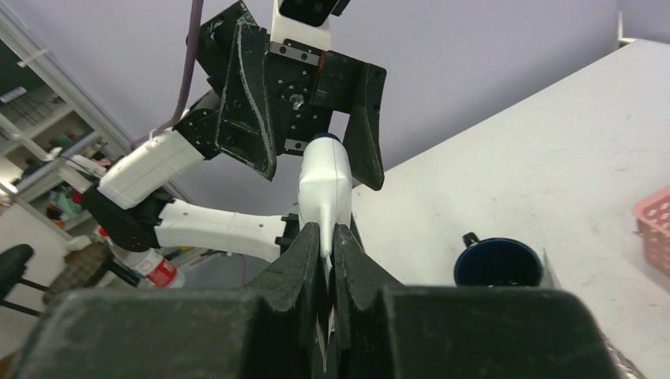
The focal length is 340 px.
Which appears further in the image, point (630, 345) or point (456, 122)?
point (456, 122)

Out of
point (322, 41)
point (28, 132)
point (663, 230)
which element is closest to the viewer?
point (322, 41)

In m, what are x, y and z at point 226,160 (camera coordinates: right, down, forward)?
(-0.240, -0.064, 0.776)

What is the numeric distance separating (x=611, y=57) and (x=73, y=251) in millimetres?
3495

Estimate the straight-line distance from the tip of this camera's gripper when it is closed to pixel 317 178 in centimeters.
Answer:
3.5

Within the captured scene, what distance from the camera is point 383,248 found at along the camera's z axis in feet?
2.058

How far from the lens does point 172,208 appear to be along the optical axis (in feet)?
1.771

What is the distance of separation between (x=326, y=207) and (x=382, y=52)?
2.041 feet

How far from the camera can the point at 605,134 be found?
1.896 ft

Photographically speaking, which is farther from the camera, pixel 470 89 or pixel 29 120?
pixel 29 120

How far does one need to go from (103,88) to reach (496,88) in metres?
0.827

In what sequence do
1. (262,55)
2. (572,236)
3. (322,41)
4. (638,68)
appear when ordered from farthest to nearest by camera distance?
(638,68), (572,236), (322,41), (262,55)

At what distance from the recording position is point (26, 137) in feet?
7.601

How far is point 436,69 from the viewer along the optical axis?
2.415 feet

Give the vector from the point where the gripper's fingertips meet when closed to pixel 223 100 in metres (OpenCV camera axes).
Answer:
(-0.083, -0.088, 0.121)

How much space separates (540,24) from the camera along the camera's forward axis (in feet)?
2.354

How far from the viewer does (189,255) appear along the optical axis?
89.3 centimetres

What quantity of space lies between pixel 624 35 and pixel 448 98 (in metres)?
0.407

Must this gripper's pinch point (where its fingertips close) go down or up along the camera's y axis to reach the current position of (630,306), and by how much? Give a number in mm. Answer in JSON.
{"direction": "down", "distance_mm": 115}

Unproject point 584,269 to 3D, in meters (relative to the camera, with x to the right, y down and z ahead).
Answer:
(0.323, 0.103, 0.435)

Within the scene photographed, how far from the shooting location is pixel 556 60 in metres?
0.768

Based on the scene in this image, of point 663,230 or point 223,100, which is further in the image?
point 663,230

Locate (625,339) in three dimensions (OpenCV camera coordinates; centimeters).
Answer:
(31.3, 16.2, 36.3)

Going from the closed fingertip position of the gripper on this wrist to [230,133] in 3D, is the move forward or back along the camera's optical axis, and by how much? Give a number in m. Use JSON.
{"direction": "forward", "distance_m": 0.120}

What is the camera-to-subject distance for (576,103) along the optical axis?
2.181ft

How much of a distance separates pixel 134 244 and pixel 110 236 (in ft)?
0.120

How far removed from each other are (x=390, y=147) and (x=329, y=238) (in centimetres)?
71.1
